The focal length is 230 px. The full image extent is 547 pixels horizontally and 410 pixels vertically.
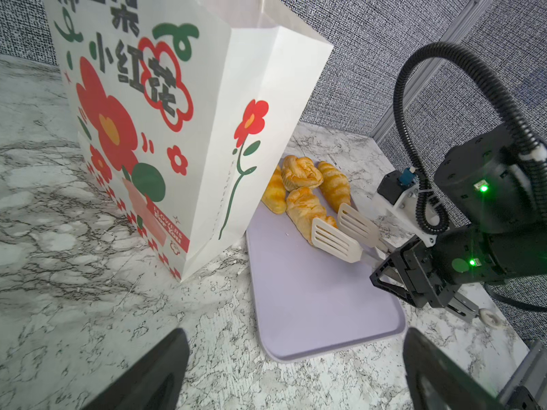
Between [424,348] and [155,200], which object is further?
[155,200]

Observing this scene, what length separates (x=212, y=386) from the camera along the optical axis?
0.24 meters

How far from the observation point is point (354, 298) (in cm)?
37.0

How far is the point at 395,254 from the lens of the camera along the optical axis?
0.864 feet

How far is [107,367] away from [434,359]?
0.911ft

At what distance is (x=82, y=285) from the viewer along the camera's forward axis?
259 mm

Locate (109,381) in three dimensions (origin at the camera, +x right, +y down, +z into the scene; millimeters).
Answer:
(-150, 152, 222)

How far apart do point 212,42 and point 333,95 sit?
672 millimetres

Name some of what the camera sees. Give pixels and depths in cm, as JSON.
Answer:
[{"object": "lilac tray", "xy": [310, 291], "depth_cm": 35.0}, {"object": "braided bread", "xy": [301, 208], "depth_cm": 39.3}]

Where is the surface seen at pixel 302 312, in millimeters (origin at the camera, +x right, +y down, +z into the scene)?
(43, 145, 324)

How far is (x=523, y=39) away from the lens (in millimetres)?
516

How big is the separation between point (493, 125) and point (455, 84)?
0.548 feet

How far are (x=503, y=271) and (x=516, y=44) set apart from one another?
0.68 meters

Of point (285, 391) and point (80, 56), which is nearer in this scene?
point (80, 56)

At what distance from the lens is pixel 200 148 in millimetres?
161

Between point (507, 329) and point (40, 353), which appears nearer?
point (40, 353)

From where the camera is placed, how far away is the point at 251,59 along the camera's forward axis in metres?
0.14

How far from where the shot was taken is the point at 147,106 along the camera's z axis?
0.18 m
